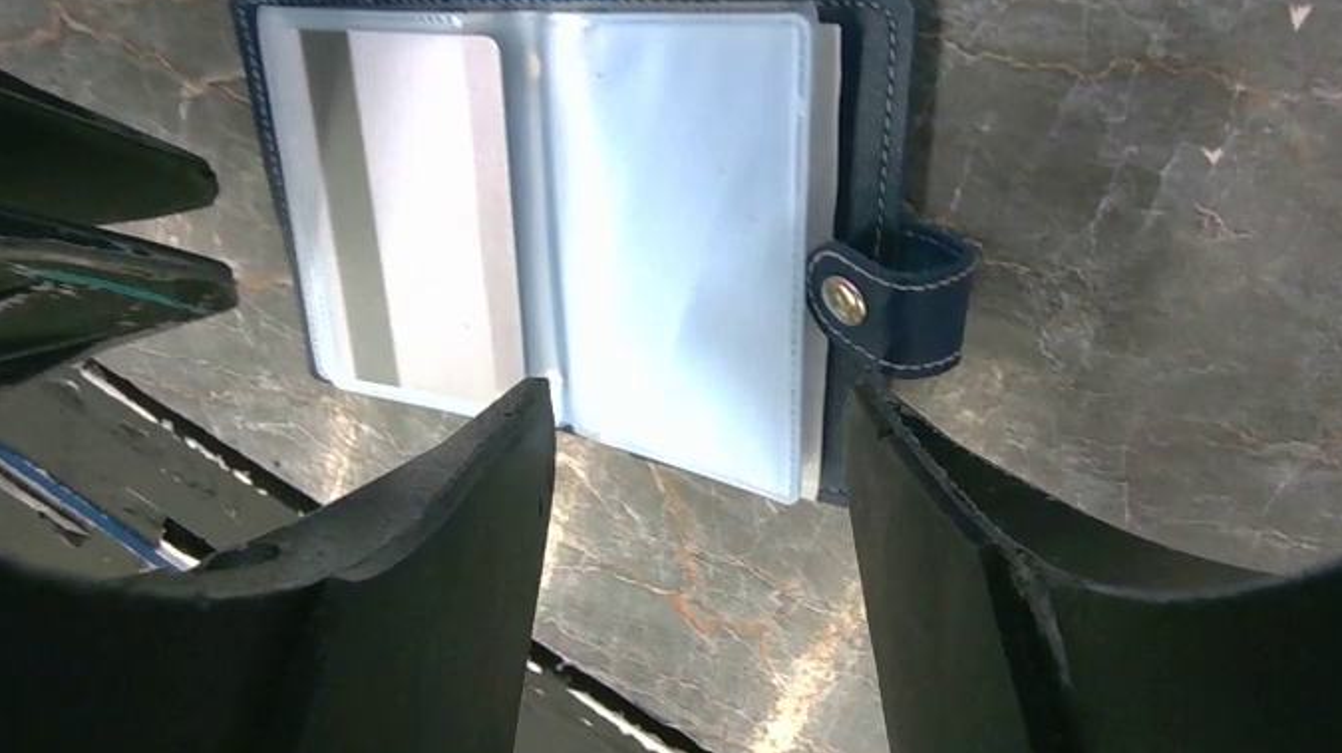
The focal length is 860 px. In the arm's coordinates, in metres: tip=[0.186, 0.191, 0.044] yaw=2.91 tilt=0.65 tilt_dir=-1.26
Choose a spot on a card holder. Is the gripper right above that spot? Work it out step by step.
Card holder: at (573, 235)
Spot straight below the gripper: (741, 346)
Error right in the image ≈ -0.038 m
Error up in the image ≈ 0.018 m
Image right, in the arm's axes = (cos(yaw), sin(yaw)) = (cos(2.91), sin(2.91)) = (-0.973, 0.230)
Image up, in the arm's axes = (-sin(yaw), cos(yaw)) = (-0.230, -0.973)
Move = error right * image right + error up * image up = -0.038 * (-0.973, 0.230) + 0.018 * (-0.230, -0.973) = (0.033, -0.026) m
New position = tip + move = (0.186, 0.191) + (0.033, -0.026) = (0.219, 0.165) m
Length of the move = sqrt(0.033^2 + (-0.026)^2) = 0.042 m
Lined up (within 0.02 m)? 0.042 >= 0.02, so no
